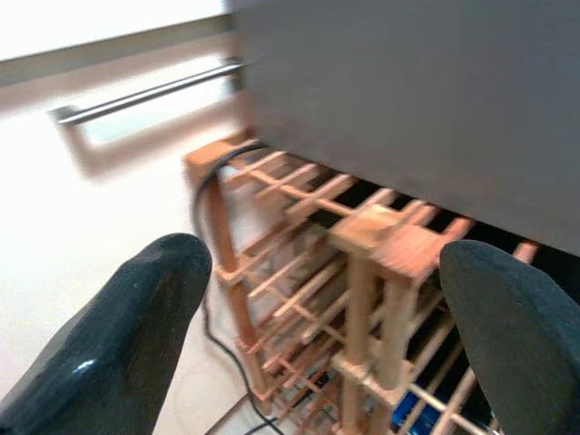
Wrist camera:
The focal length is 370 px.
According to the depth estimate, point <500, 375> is 7.5 cm from the camera.
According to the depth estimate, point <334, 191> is 32.6 cm from the camera.
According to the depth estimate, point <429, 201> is 30.0 cm from the camera.
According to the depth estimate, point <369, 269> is 28.0 cm from the camera.
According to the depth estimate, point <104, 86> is 31.0 cm from the camera.
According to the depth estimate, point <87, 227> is 36.1 cm from the camera.
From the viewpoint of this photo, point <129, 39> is 31.2 cm away.
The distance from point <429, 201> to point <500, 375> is 24.0 cm.
